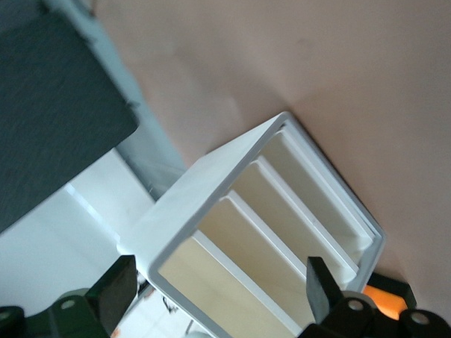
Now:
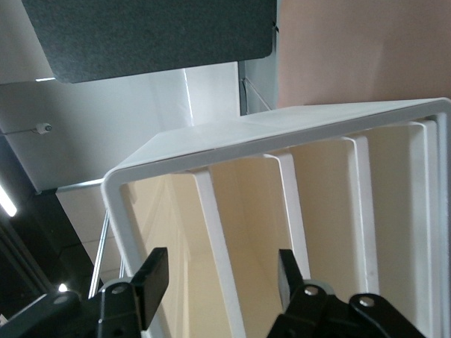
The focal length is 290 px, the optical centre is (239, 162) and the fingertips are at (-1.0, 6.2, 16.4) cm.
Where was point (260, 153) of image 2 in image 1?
[217, 200]
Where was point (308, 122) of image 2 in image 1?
[228, 167]
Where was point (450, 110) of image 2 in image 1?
[289, 116]
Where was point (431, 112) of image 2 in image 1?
[281, 122]
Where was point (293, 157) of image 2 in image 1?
[234, 190]
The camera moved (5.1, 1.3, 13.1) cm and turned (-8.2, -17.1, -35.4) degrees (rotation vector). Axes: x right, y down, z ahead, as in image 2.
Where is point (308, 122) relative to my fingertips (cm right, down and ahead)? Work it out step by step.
Same point in image 1: (228, 167)
Lens distortion: small
Corrected for the turn = (228, 167) rotated by (8.2, 17.1, 35.4) degrees = (323, 146)
Parallax in y = 146 − 122 = 24 px
Pixels from centre = 146 − 162 = -16 px
Depth = (focal length × move down − pixels from centre × move ahead) ÷ parallax = (290 × 1.3 − (-16) × 13.1) ÷ 24 = (377 − (-209.6)) ÷ 24 = 586.6 ÷ 24 = 24.4 cm
Right of the camera = (x − centre x) × depth ÷ focal length = (308 − 239) × 24.4 ÷ 290 = 5.8 cm
Down from the camera = (y − centre y) × depth ÷ focal length = (122 − 162) × 24.4 ÷ 290 = -3.4 cm
Offset = (right, down, depth) − fingertips = (5.8, -3.4, 24.4) − (-1.0, 6.2, 16.4) = (6.8, -9.6, 8.0) cm
Would the fingertips close on that exact spot? no
